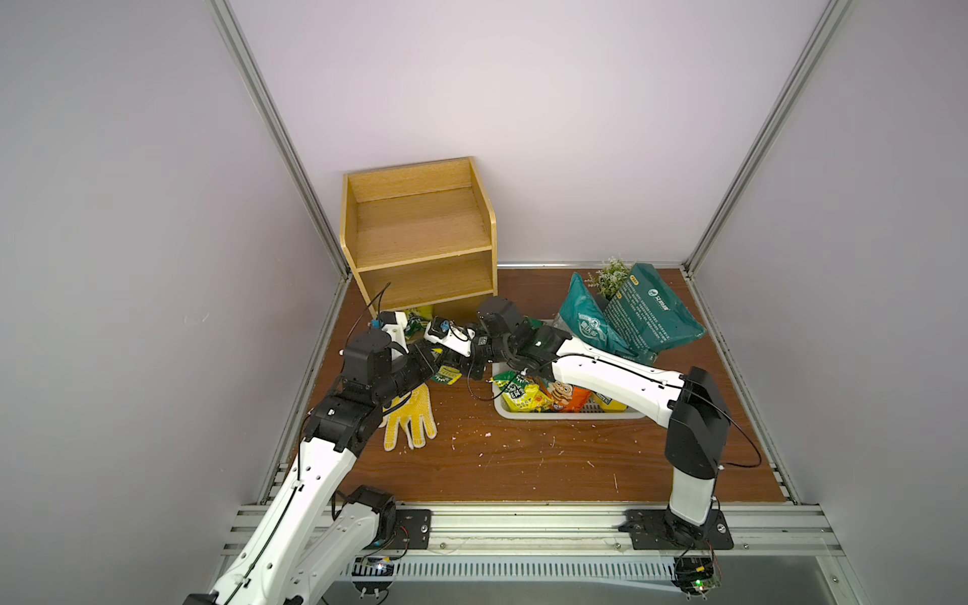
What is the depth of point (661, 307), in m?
0.763
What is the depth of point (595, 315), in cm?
77.8
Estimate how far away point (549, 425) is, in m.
0.893
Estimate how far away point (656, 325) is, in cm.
75.1
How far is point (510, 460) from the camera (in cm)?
84.3
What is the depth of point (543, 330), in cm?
61.8
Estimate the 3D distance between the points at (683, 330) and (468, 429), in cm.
53.4
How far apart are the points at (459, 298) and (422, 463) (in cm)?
40.0
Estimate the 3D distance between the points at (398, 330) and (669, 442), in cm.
46.7
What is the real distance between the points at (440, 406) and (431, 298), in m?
0.275
